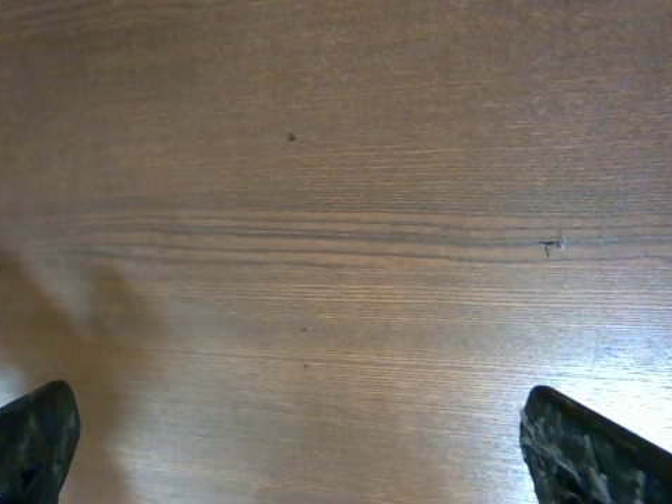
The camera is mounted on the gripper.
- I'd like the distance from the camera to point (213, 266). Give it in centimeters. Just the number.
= 31.8
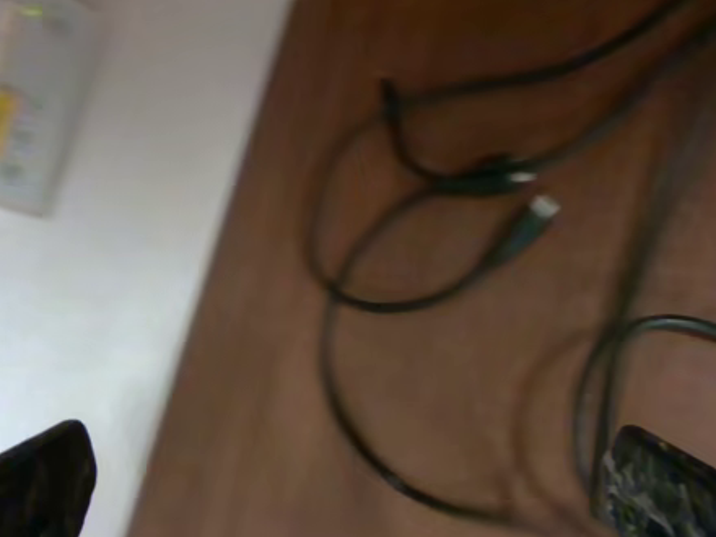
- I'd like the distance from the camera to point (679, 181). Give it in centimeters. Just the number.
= 25.4
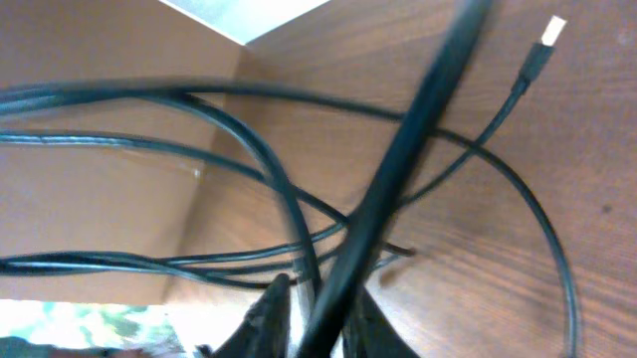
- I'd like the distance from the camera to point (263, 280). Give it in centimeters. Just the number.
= 56.3
